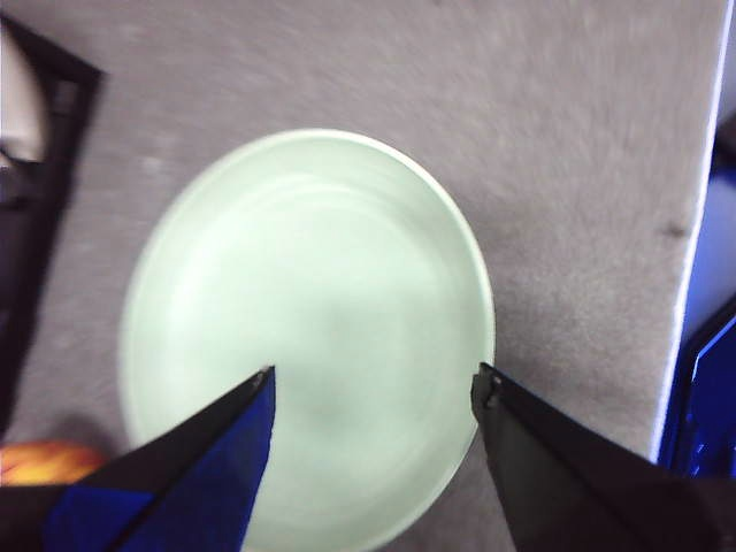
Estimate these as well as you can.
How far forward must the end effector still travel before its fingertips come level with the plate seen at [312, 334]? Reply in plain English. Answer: Looking down the gripper's axis, the fingertips are behind the plate seen at [312, 334] by 12.0 centimeters.
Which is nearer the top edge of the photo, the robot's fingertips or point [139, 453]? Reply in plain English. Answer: The robot's fingertips are nearer the top of the photo than point [139, 453].
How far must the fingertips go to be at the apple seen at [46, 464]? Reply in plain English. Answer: The apple seen at [46, 464] sits 22.4 centimeters from the gripper's fingertips.
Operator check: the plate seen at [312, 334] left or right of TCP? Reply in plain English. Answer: In this image, the plate seen at [312, 334] sits on the gripper's left.
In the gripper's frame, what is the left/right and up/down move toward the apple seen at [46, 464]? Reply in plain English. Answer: The sideways and vertical offset from the gripper's axis to the apple seen at [46, 464] is 16.7 centimeters to the left and 11.0 centimeters down.
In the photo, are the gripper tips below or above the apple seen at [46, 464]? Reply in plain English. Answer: The gripper tips appear above the apple seen at [46, 464] in the photo.
